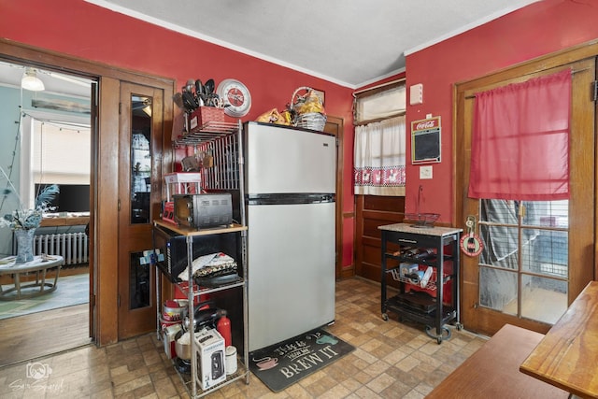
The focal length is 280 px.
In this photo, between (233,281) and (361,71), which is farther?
(361,71)

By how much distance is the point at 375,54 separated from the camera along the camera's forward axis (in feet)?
10.3

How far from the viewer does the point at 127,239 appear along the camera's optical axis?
245cm

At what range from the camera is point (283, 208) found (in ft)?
7.13

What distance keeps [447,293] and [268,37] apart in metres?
3.07

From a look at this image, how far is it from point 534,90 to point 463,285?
1.71 metres

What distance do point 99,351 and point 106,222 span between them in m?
1.03

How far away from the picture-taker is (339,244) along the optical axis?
13.2 ft

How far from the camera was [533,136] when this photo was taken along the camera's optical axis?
7.13 feet

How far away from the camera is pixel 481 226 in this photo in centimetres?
253

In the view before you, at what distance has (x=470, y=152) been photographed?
2.56m

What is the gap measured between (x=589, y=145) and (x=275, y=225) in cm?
227

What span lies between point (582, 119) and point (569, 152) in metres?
0.24

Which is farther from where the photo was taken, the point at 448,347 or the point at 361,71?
the point at 361,71

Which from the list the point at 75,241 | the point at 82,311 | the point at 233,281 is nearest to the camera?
the point at 233,281

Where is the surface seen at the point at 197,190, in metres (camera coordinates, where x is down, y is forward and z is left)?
(-0.08, 2.30, 0.83)

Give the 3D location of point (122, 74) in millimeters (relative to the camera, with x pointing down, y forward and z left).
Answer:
(-1045, 2361, 1470)

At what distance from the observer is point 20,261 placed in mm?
3439

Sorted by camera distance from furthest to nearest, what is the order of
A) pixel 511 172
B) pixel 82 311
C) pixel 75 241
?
pixel 75 241 > pixel 82 311 > pixel 511 172

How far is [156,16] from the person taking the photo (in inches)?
96.7

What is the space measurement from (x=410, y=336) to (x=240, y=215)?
71.4 inches

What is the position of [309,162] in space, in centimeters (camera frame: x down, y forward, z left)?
(-31, 234, -9)
